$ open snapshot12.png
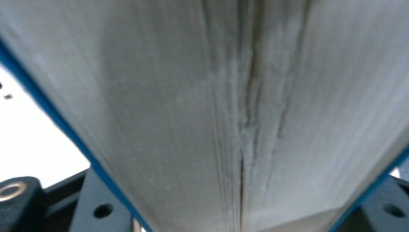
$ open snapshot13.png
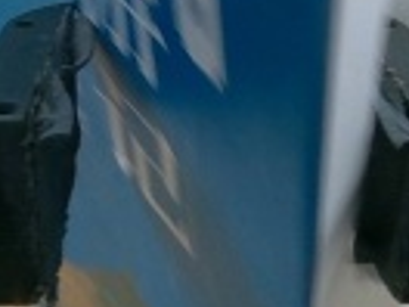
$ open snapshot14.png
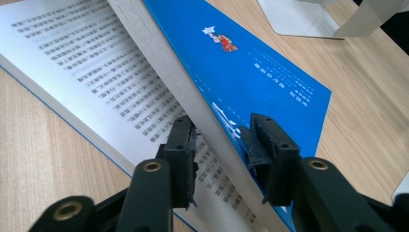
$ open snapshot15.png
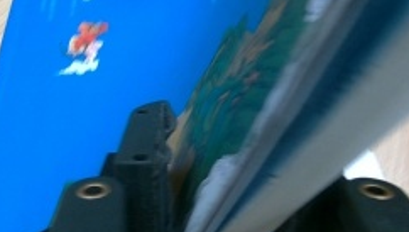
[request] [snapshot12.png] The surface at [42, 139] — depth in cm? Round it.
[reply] 30
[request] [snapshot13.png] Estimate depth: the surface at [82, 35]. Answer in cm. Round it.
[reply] 11
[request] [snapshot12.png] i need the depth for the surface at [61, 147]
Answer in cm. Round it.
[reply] 29
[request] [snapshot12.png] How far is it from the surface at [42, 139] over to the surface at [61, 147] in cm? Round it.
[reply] 4
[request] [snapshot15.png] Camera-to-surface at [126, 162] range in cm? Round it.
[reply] 8
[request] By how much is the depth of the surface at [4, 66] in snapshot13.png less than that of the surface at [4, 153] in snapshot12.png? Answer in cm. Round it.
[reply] 19
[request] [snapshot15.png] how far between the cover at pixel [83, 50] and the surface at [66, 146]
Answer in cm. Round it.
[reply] 5
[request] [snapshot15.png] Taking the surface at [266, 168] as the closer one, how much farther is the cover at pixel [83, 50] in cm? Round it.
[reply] 11
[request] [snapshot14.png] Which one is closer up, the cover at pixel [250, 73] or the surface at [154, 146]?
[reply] surface at [154, 146]
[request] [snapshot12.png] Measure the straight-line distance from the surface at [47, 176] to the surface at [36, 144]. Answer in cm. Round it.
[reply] 7
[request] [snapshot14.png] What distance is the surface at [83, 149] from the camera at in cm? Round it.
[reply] 14
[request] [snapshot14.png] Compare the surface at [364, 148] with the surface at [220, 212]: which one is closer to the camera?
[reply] surface at [220, 212]
